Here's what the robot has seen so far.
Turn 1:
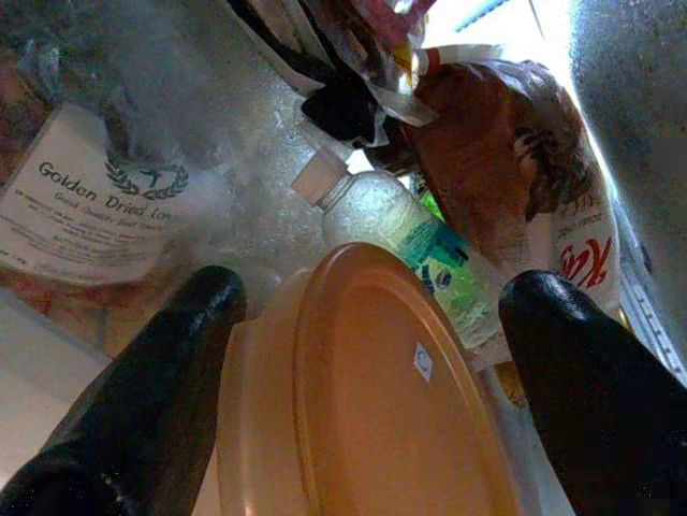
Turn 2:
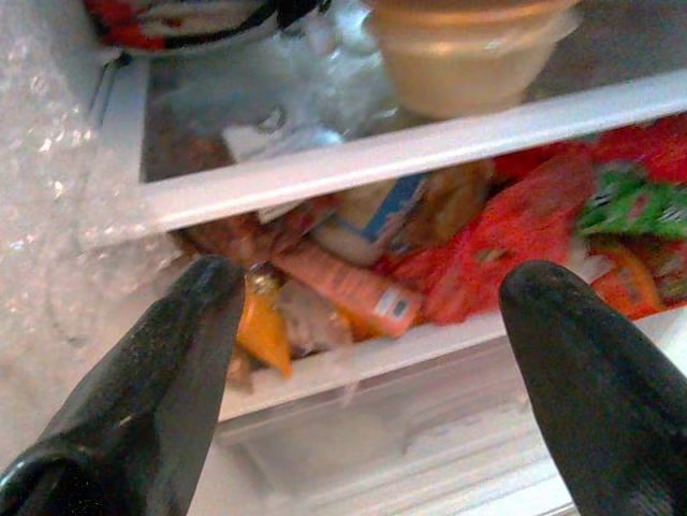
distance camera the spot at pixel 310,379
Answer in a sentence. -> In camera coordinates, the spot at pixel 310,379 has a depth of 39.5 cm.
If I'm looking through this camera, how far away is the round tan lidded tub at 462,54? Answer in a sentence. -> The camera sees the round tan lidded tub at 462,54 at a depth of 22.9 cm.
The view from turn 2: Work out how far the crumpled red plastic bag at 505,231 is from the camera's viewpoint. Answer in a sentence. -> The crumpled red plastic bag at 505,231 is at a depth of 38.3 cm.
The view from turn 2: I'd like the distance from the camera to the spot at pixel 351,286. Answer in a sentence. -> The spot at pixel 351,286 is at a depth of 39.2 cm.
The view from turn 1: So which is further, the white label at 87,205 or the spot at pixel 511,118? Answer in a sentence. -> Looking at the white label at 87,205 and the spot at pixel 511,118, the one further back is the spot at pixel 511,118.
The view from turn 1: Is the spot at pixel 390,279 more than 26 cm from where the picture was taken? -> no
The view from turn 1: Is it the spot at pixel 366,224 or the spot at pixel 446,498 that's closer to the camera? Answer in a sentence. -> Between the spot at pixel 366,224 and the spot at pixel 446,498, the one that comes first in depth is the spot at pixel 446,498.
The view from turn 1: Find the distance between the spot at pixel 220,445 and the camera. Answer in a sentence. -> Along the camera's viewing axis, the spot at pixel 220,445 is 8.0 cm out.
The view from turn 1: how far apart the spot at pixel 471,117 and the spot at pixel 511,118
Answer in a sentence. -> The distance from the spot at pixel 471,117 to the spot at pixel 511,118 is 2.3 cm.
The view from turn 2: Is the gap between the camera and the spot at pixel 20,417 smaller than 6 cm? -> no
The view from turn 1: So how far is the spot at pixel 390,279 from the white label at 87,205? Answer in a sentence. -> A straight line from the spot at pixel 390,279 to the white label at 87,205 would be 11.6 cm long.
